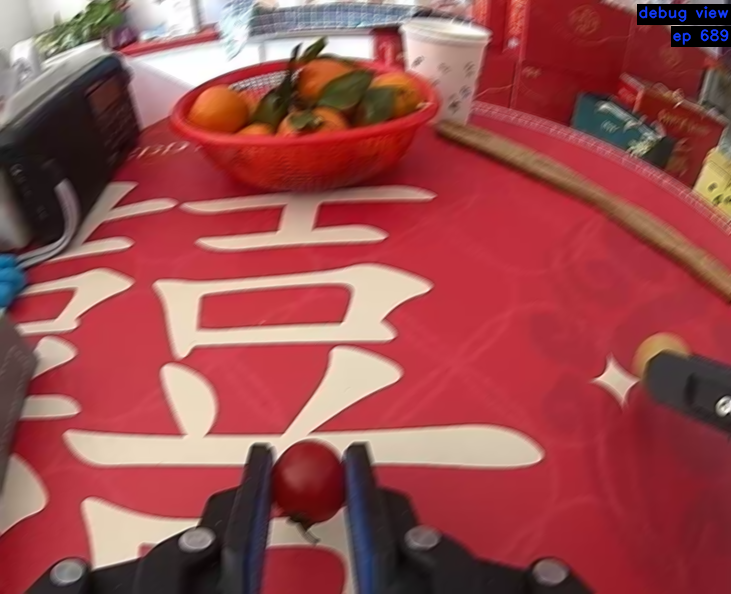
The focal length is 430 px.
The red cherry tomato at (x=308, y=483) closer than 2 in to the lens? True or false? False
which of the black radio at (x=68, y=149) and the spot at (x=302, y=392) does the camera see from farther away The black radio at (x=68, y=149)
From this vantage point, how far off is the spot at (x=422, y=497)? 5.2 in
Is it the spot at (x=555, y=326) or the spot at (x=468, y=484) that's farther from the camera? The spot at (x=555, y=326)
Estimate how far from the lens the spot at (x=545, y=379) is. 6.5 in
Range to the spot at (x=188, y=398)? 6.0 in
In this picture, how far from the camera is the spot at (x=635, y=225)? 9.6 in
